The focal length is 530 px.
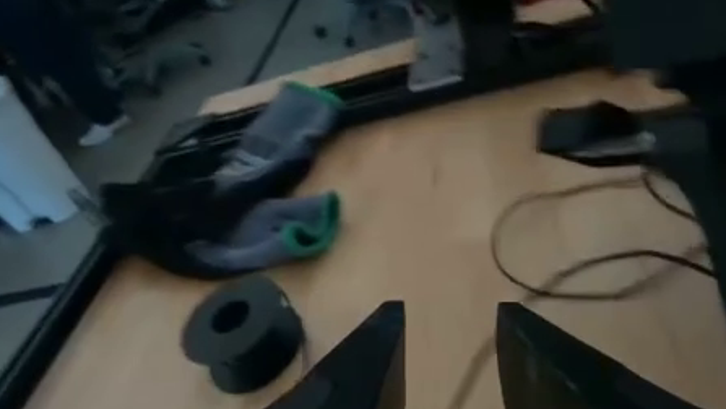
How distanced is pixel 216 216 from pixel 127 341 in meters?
0.115

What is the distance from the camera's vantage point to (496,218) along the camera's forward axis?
36.2 cm

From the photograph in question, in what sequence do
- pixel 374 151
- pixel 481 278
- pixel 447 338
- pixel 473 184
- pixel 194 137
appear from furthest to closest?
pixel 194 137, pixel 374 151, pixel 473 184, pixel 481 278, pixel 447 338

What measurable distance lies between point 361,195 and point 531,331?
1.173 feet

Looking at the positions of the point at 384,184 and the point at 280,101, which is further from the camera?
the point at 280,101

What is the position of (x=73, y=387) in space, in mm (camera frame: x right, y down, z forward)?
(-209, 133, 391)

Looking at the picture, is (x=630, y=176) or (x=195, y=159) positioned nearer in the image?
(x=630, y=176)

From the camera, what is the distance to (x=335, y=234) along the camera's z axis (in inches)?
16.02

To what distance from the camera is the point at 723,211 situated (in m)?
0.185

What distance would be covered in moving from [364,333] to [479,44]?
424 mm

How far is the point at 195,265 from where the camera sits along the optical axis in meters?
0.430

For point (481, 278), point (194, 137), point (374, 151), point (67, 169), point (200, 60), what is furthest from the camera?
point (200, 60)

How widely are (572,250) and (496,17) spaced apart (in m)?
0.238

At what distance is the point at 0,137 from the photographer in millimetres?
2296

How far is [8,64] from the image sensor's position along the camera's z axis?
3.339 m

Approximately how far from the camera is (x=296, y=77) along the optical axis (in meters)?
0.688

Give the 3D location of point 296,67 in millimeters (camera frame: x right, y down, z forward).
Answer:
(-351, -737, 2922)

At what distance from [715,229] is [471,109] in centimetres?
31.0

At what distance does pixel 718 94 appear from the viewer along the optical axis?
18.0cm

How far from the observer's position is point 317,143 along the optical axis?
525 mm

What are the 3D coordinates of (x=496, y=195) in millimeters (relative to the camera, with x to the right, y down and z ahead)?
(98, -7, 380)

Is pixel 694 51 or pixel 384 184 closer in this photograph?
pixel 694 51

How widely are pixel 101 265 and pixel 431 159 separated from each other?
309 mm
